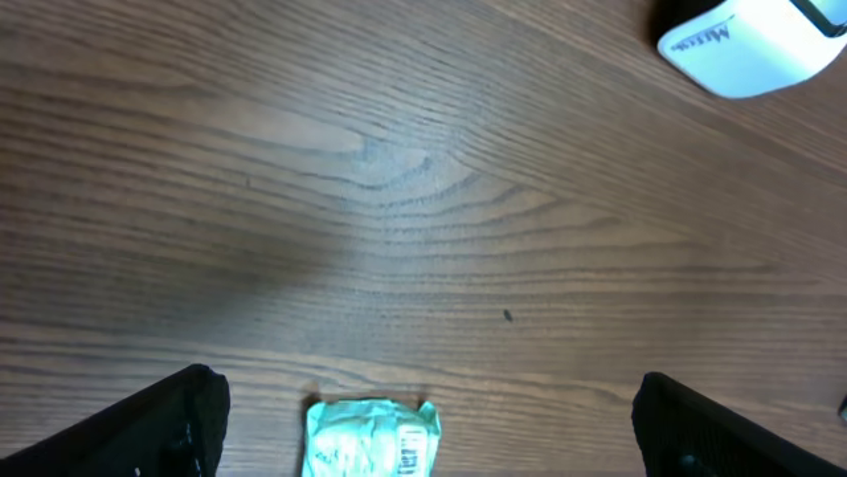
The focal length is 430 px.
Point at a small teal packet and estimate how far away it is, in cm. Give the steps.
Location: (372, 437)
Edge pixels: (306, 437), (440, 437)
Span in the image = 440 - 306 = 134 px
Actual span: about 7.7 cm
Distance from the camera = focal length * actual span / span in the image = 430 * 7.7 / 134 = 24.7 cm
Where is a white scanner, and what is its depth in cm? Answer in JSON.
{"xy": [755, 45], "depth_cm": 24.7}
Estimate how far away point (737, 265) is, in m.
0.35
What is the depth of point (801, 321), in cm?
39.6
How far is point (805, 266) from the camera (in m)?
0.38
